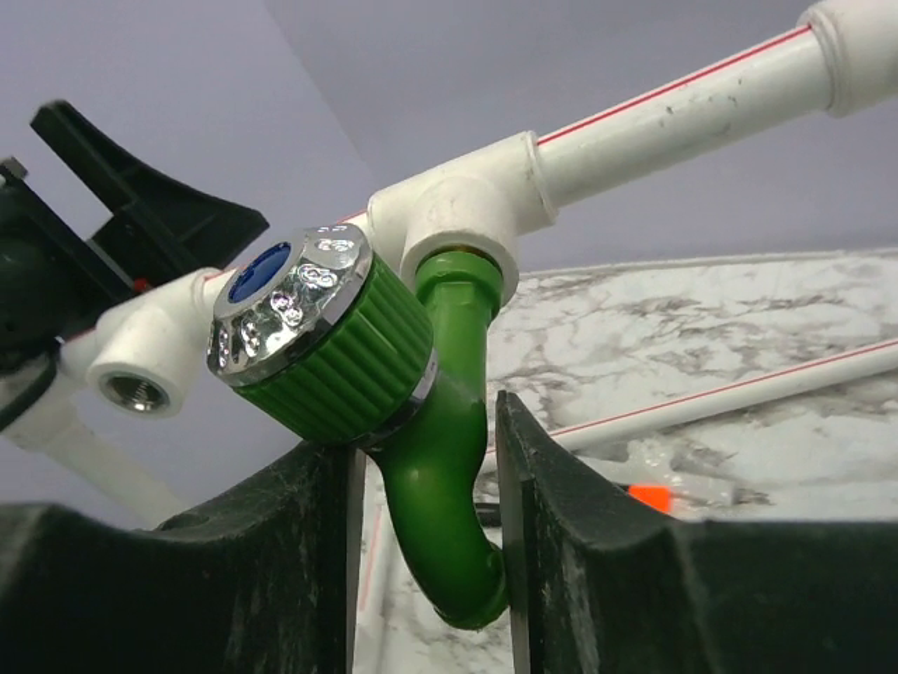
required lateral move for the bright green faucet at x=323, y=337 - left
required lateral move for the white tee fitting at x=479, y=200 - right
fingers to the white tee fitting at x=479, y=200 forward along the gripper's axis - 6.1 centimetres
